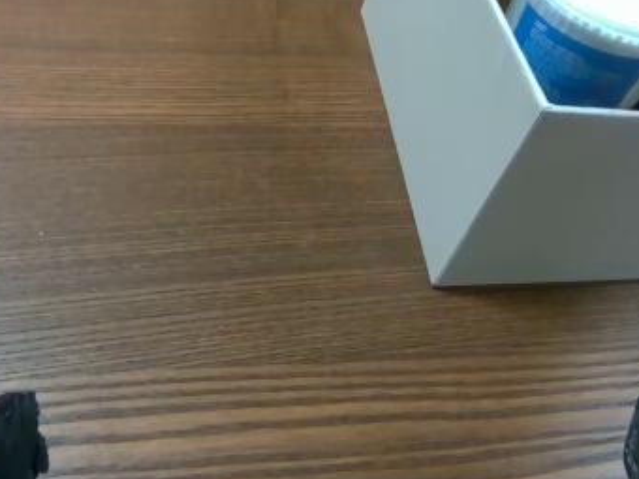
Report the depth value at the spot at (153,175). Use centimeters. 26.1 cm
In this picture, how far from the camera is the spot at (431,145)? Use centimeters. 24.5 cm
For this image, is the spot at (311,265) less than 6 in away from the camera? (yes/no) no
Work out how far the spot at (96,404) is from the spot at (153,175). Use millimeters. 98 mm
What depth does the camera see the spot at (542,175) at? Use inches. 7.5 in
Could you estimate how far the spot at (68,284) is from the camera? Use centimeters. 22.8 cm
